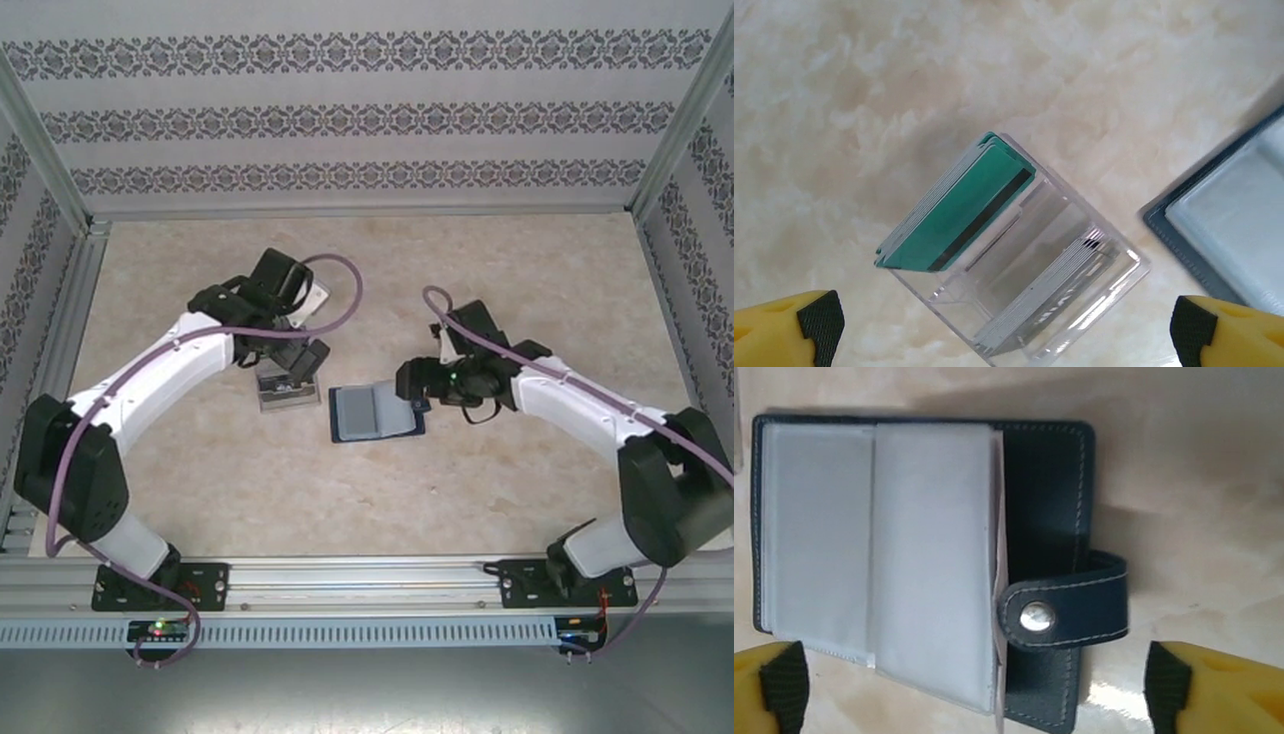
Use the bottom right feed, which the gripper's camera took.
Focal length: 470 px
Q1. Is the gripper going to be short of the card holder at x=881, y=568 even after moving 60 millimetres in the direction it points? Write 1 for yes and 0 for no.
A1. 1

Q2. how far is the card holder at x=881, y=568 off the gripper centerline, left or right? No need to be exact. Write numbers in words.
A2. Thirty-six millimetres to the left.

